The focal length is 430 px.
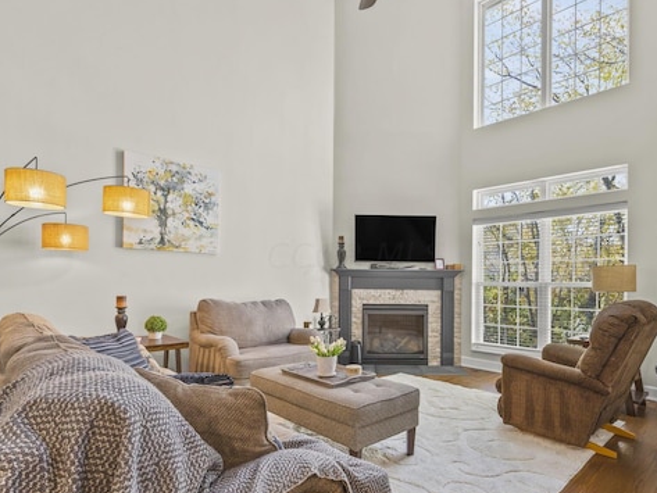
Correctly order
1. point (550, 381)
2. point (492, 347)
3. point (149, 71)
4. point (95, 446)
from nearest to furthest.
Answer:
point (95, 446) → point (550, 381) → point (149, 71) → point (492, 347)

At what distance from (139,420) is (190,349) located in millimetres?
3581

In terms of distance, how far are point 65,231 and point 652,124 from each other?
17.8 feet

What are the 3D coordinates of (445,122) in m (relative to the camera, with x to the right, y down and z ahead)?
(1.63, -1.71, 5.95)

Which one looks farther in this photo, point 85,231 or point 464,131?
point 464,131

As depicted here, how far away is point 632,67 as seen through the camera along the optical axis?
4366 millimetres

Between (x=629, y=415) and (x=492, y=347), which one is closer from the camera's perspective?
(x=629, y=415)

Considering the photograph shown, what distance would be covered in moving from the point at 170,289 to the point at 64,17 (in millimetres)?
2583

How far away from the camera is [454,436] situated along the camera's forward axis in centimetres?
305

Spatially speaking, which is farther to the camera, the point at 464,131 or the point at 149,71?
the point at 464,131

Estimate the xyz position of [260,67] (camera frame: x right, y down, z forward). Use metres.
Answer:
(-0.81, -2.17, 5.35)

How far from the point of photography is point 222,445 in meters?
1.29

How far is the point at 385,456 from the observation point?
8.96ft

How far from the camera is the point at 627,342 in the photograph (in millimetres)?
2640

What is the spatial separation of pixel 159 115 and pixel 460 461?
4.10m

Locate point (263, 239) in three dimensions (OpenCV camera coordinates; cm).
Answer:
(-78, -8, 530)

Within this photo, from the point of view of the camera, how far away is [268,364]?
387cm

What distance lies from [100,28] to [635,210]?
5437mm

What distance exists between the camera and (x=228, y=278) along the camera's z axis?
4.96 m

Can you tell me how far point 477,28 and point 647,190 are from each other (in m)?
3.27

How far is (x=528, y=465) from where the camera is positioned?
8.39 ft

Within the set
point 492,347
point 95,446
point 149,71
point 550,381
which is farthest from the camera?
point 492,347

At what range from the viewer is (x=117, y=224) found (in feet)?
13.8
